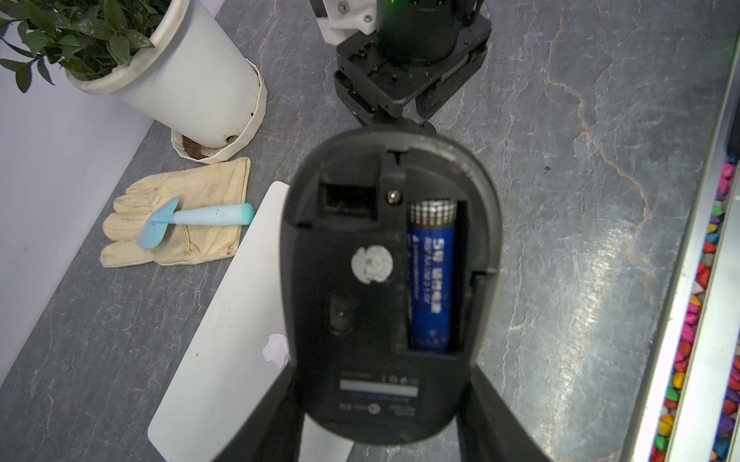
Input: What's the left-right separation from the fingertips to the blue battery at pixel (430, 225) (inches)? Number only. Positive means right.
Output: +0.6
